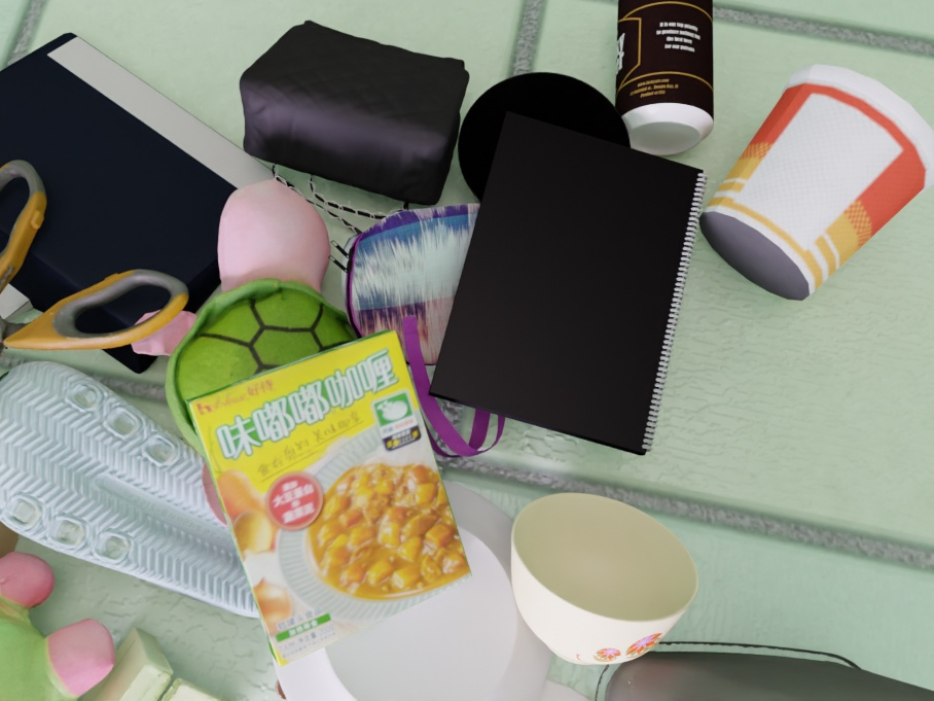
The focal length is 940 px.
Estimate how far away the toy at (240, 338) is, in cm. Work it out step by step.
Edge pixels: (136, 352), (319, 214)
True size ≈ 15.4 cm
Apparent size = √((319 − 136)² + (352 − 214)²) = 229 px
Depth = focal length × true size ÷ apparent size = 940 × 15.4 ÷ 229 = 63.2 cm
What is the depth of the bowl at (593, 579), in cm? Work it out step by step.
Edge pixels: (511, 579), (698, 579)
True size ≈ 12.0 cm
Apparent size = 698 − 511 = 187 px
Depth = focal length × true size ÷ apparent size = 940 × 12.0 ÷ 187 = 60.3 cm
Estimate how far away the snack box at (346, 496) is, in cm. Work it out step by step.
Edge pixels: (288, 364), (380, 620)
True size ≈ 16.5 cm
Apparent size = √((380 − 288)² + (620 − 364)²) = 272 px
Depth = focal length × true size ÷ apparent size = 940 × 16.5 ÷ 272 = 57.0 cm
